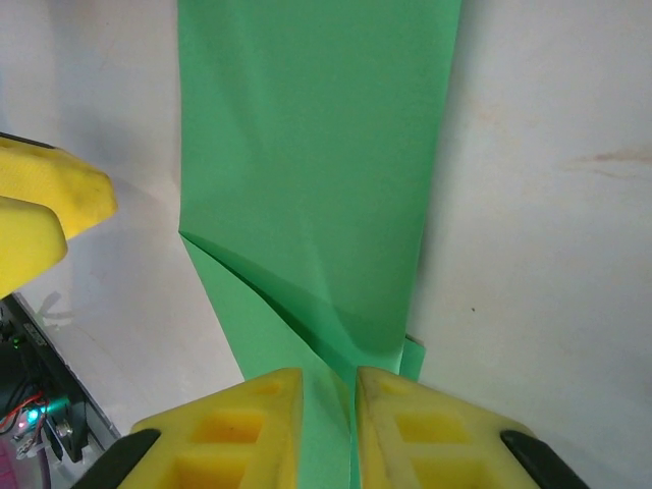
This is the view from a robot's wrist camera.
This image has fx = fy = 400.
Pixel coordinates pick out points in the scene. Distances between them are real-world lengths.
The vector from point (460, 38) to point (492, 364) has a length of 7cm.
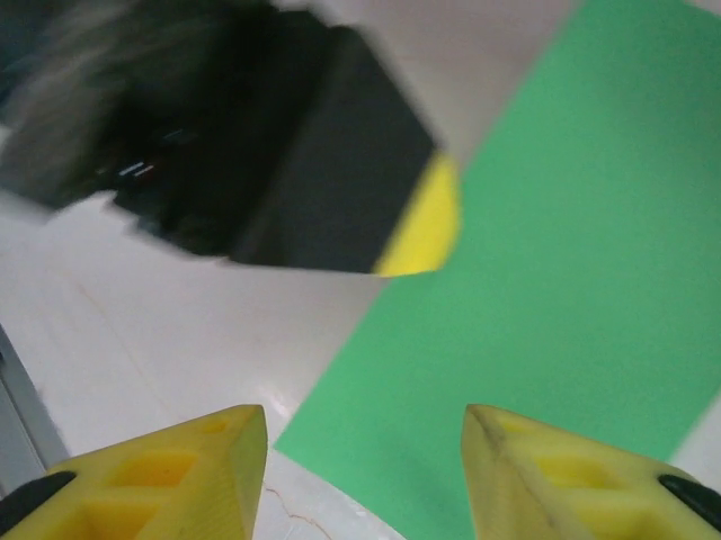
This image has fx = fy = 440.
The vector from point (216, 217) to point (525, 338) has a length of 11cm.
